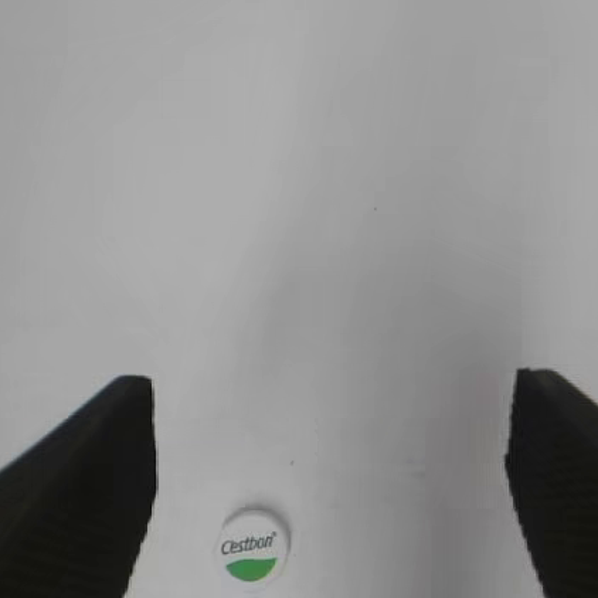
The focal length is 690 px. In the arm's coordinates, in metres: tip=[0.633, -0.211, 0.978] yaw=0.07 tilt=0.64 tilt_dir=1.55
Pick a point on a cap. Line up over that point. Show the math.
Cap: pixel (252, 543)
Spot straight below the gripper: (301, 428)
Error right in the picture ≈ -0.020 m
Error up in the picture ≈ -0.048 m
Picture right, in the arm's axes = (cos(yaw), sin(yaw)) = (cos(0.07), sin(0.07)) = (0.998, 0.070)
Picture up, in the arm's axes = (-sin(yaw), cos(yaw)) = (-0.070, 0.998)
Move = error right × picture right + error up × picture up = -0.020 × (0.998, 0.070) + (-0.048) × (-0.070, 0.998) = (-0.017, -0.049) m
Target = tip + move = (0.633, -0.211) + (-0.017, -0.049) = (0.616, -0.260) m
Length of the move = √((-0.017)² + (-0.049)²) = 0.052 m
Already lined up (within 0.02 m)? 0.052 ≥ 0.02, so no
